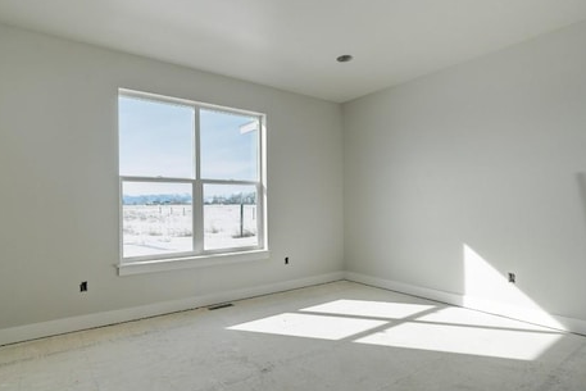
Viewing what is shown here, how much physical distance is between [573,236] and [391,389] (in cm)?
235

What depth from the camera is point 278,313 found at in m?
3.72

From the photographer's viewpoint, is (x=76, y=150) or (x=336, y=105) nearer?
(x=76, y=150)

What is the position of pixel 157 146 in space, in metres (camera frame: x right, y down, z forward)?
(-1.55, -0.55, 3.80)

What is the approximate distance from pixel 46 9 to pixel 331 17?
7.76ft

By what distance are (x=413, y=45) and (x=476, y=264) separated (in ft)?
8.12

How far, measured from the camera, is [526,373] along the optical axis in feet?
8.10

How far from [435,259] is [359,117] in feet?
7.67

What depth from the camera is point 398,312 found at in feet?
12.5

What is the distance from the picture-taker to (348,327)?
10.9 feet

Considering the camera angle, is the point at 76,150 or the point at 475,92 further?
the point at 475,92

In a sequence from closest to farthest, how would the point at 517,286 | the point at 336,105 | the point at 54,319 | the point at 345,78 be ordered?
the point at 54,319, the point at 517,286, the point at 345,78, the point at 336,105

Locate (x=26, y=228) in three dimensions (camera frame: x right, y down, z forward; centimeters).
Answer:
(-239, 30, 291)

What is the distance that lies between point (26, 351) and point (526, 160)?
4.91m

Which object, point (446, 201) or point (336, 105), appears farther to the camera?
point (336, 105)

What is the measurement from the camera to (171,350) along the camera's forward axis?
2.73m

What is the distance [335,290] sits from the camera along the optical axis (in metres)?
4.74

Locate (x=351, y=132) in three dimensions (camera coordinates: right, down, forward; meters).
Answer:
(0.90, -0.97, 5.43)

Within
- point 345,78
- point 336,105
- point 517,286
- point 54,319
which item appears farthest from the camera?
point 336,105

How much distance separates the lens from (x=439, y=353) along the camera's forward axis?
278 cm

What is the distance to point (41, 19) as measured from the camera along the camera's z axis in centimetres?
286

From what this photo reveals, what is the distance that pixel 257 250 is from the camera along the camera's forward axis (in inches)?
179

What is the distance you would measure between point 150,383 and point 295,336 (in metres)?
1.31
